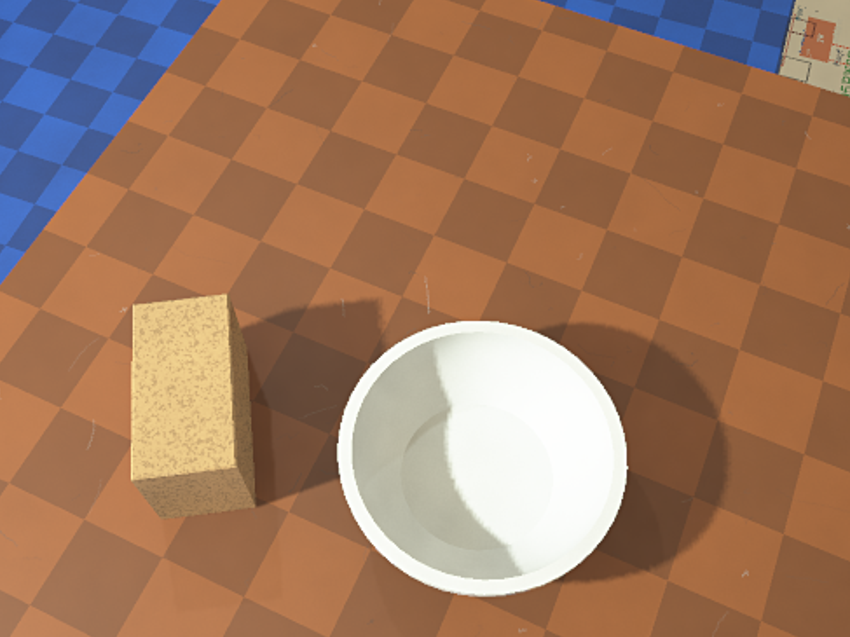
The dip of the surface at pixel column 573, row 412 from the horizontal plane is 58 deg.
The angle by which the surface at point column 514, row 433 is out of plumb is 90 deg.
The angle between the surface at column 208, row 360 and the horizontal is 0 deg.
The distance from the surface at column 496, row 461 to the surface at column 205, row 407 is 4.6 in.
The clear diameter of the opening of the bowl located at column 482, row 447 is 3.8 in.
